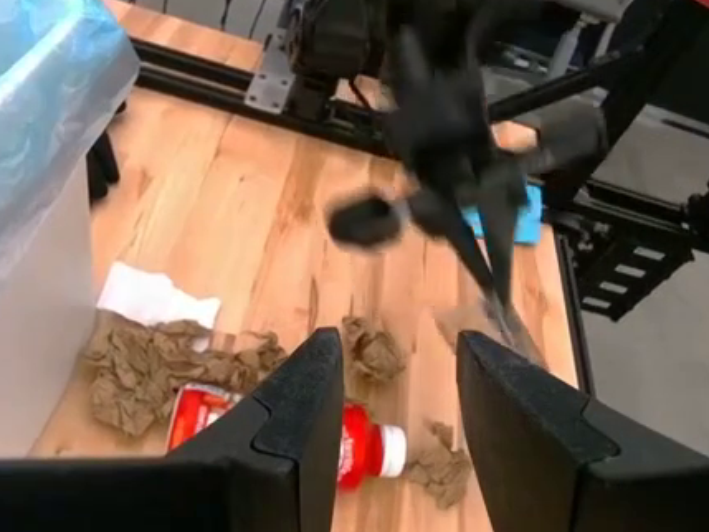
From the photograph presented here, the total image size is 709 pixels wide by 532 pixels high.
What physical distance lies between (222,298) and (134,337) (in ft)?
0.303

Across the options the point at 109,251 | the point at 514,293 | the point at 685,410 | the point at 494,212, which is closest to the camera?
the point at 494,212

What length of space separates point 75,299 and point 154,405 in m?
0.107

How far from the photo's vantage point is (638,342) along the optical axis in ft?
5.671

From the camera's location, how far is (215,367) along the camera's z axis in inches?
18.94

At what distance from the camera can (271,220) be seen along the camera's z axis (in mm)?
612

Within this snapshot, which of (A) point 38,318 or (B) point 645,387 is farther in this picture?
(B) point 645,387

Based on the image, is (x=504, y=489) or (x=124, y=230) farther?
(x=124, y=230)

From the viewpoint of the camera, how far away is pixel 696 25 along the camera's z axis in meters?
0.546

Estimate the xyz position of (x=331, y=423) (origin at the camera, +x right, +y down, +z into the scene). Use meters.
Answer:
(-0.004, 0.024, 0.083)

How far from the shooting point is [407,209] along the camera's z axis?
0.356 meters

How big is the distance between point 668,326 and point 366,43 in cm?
166.3

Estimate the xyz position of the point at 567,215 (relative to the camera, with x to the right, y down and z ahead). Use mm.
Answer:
(300, -71, 750)

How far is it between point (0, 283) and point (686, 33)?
0.646 metres

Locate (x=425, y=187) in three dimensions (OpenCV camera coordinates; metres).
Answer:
(0.045, -0.050, 0.340)

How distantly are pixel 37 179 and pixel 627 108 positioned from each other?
0.625 metres

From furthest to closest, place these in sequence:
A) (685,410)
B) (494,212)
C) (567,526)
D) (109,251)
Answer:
1. (685,410)
2. (109,251)
3. (494,212)
4. (567,526)

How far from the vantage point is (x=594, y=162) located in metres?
0.693

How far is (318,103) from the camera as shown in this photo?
694 millimetres

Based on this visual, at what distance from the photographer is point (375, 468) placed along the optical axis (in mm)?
432

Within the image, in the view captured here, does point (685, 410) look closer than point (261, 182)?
No

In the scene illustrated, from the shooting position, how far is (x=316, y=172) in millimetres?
679

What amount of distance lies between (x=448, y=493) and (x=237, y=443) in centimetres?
46.3
